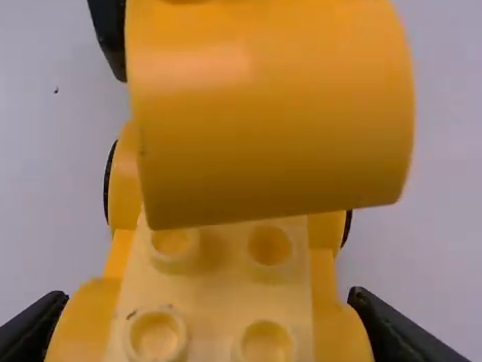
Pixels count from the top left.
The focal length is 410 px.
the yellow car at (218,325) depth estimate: 6 cm
